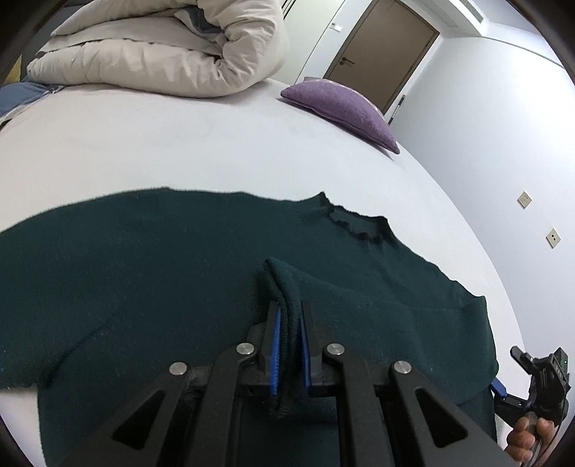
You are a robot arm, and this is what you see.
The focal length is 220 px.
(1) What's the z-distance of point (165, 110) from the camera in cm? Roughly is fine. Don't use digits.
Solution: twenty-seven centimetres
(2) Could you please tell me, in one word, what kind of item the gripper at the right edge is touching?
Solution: Garment
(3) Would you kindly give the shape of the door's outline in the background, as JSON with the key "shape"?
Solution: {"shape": "rectangular"}
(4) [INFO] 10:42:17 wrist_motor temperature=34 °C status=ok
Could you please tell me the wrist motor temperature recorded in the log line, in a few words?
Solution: 34 °C
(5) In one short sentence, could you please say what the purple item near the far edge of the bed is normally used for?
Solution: It is normally used for resting or supporting the head or body.
